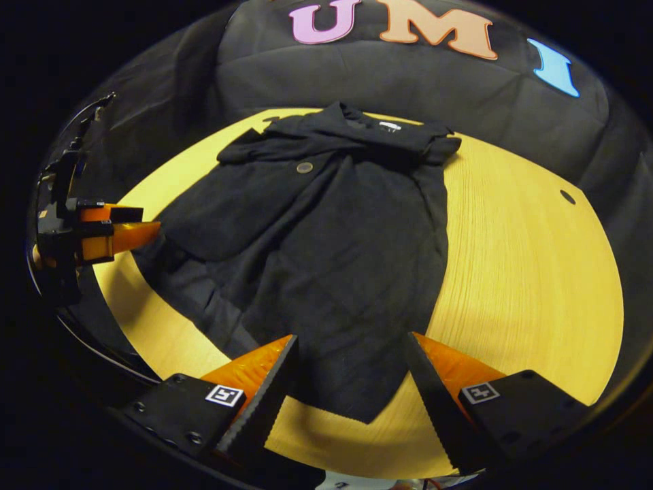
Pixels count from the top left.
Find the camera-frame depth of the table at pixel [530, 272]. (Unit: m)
0.194

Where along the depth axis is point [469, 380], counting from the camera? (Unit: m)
0.066

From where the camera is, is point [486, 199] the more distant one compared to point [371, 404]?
yes

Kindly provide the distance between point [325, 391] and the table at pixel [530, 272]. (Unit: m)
0.281

